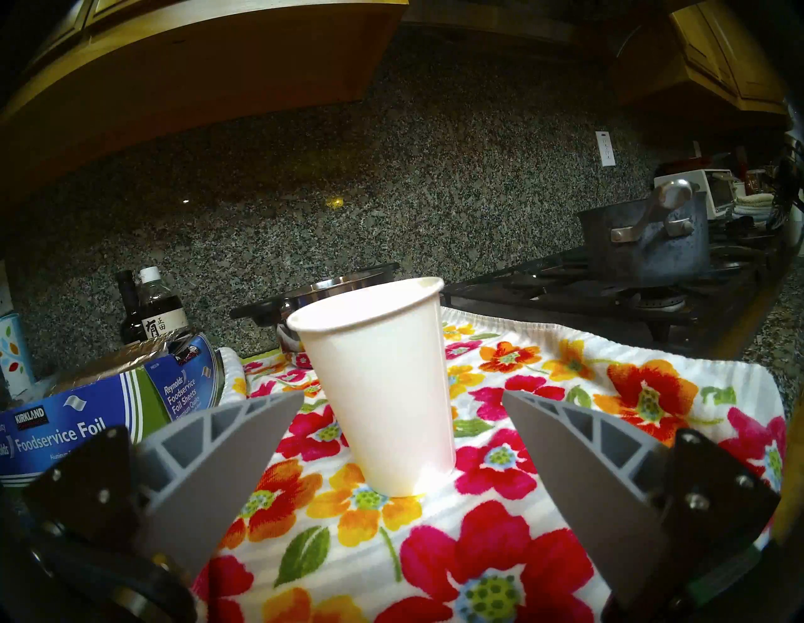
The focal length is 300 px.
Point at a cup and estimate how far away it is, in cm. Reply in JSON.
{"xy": [372, 340], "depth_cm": 12.9}
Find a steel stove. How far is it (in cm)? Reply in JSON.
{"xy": [682, 319], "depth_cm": 22.5}
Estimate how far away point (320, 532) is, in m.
0.147
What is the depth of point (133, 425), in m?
0.218
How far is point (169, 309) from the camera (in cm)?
44.1
